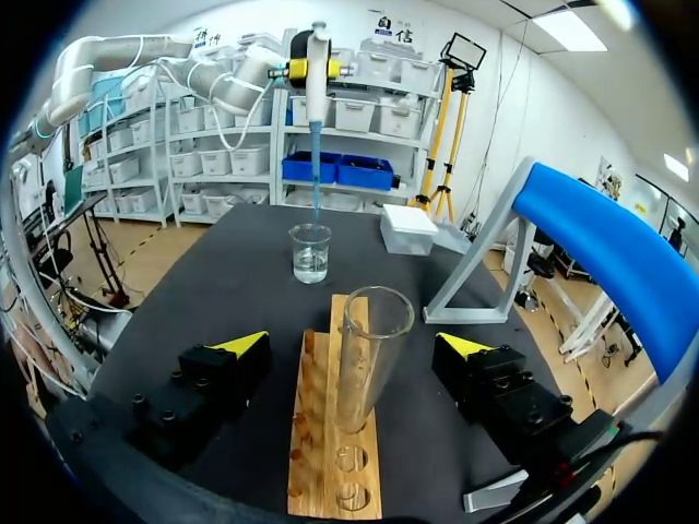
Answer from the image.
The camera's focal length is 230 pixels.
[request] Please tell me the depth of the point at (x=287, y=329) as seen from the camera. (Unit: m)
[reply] Roughly 0.30 metres.
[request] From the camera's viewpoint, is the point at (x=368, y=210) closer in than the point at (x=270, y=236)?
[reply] No.
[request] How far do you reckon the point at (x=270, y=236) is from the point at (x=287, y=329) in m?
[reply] About 0.27 metres.
